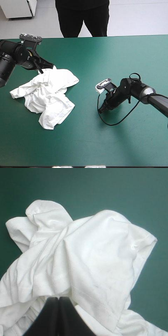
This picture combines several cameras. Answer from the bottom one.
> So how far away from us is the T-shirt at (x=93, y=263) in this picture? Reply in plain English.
Depth: 266 mm.
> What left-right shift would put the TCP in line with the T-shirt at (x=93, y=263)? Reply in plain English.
I'd say 45 mm right.
